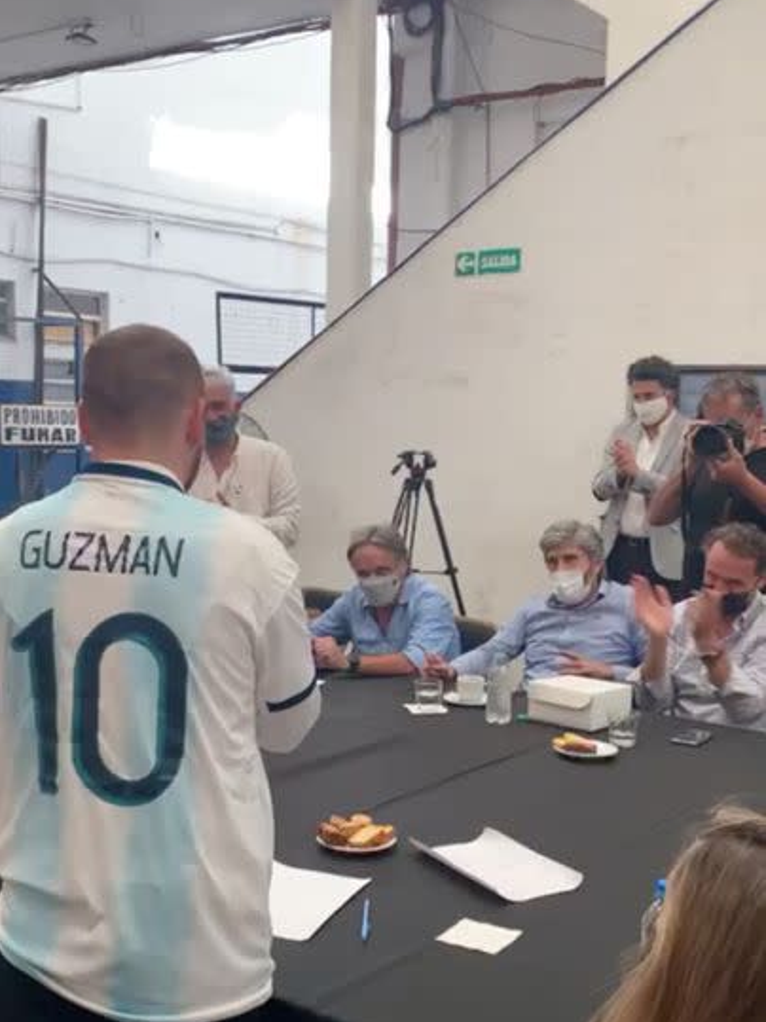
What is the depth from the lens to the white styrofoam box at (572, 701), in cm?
301.0
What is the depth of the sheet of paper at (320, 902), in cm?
192.1
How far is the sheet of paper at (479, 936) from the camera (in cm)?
179.9
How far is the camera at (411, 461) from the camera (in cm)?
577.7
